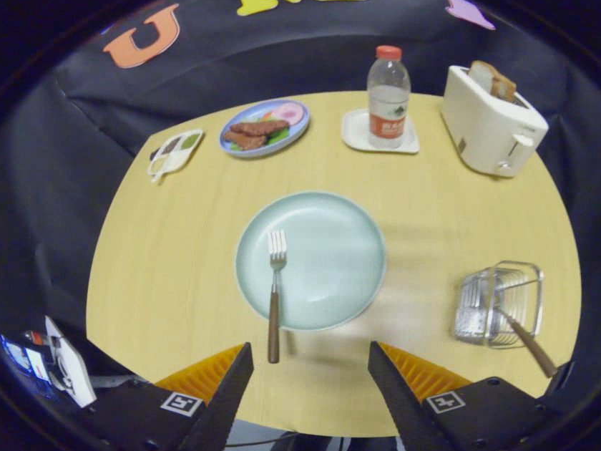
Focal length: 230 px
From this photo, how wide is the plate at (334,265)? About 8.1 in
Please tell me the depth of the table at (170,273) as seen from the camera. About 14.1 in
